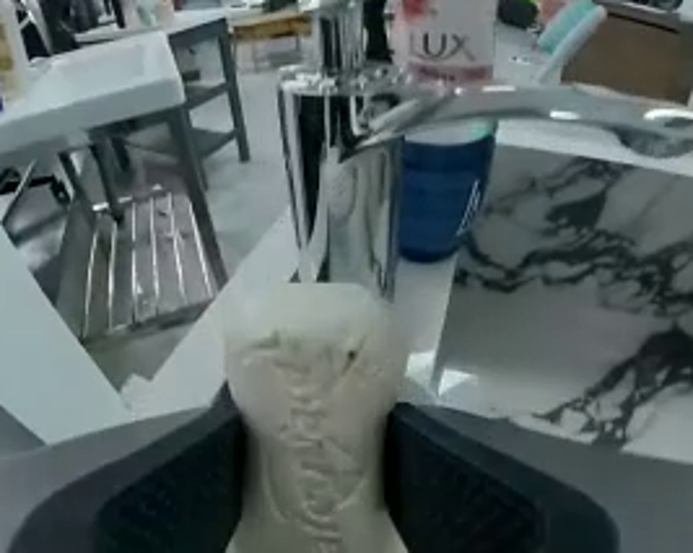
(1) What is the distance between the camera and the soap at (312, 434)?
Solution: 9.4 cm.
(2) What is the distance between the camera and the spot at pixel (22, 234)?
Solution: 105.1 cm.
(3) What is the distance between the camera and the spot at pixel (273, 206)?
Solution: 162.1 cm.
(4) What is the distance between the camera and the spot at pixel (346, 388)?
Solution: 9.5 cm.
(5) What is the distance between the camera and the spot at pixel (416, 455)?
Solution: 8.9 cm.
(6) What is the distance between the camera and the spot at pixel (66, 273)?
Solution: 94.8 cm.
